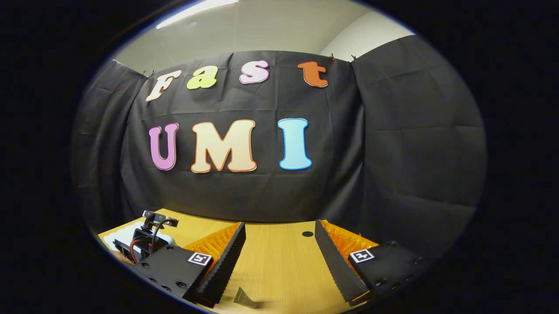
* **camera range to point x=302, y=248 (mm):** 471
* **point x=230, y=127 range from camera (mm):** 659
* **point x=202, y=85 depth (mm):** 661
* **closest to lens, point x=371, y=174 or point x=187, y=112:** point x=187, y=112
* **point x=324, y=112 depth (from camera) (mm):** 739
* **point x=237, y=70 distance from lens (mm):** 692
